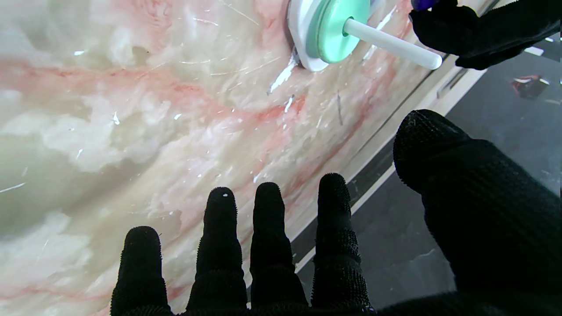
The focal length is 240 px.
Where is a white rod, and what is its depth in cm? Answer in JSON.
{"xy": [402, 48], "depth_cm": 17.2}
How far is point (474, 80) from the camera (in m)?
0.56
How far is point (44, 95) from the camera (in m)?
0.11
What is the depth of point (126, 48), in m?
0.12
